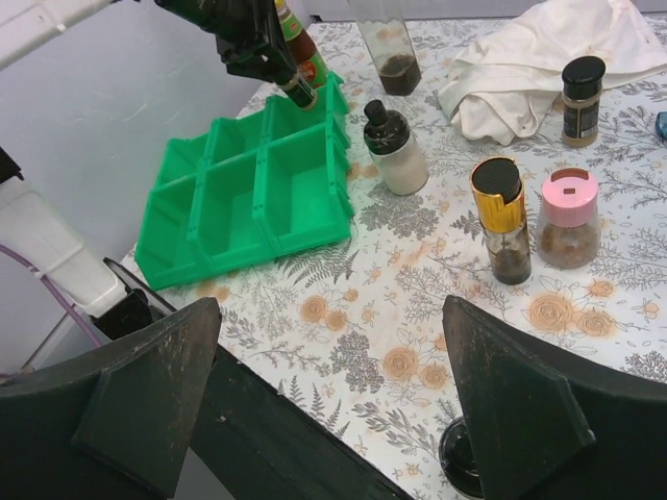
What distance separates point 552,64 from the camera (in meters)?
0.53

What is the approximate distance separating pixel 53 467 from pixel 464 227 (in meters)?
0.51

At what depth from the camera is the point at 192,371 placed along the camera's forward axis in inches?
4.71

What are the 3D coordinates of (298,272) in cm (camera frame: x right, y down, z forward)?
(-5.2, 2.6, 60.7)

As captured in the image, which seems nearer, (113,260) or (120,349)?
(120,349)

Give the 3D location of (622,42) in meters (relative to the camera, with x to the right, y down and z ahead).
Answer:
(0.375, -0.276, 0.526)

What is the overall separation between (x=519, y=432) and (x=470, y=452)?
0.783ft

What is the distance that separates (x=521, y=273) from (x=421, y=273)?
0.395 ft

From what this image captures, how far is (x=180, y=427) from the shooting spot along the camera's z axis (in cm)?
11.1

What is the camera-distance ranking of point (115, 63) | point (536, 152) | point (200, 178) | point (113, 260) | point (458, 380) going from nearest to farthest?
point (458, 380) → point (536, 152) → point (200, 178) → point (115, 63) → point (113, 260)

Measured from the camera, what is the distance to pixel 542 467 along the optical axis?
79 mm

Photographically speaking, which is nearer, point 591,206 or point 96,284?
point 591,206

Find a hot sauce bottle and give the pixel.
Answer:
(296, 46)

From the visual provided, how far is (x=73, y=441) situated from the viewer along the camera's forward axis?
66mm

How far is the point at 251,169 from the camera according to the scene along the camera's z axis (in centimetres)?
68.7

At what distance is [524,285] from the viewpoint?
457 millimetres

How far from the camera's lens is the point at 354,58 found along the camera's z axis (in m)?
0.82

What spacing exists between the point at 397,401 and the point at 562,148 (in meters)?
0.38
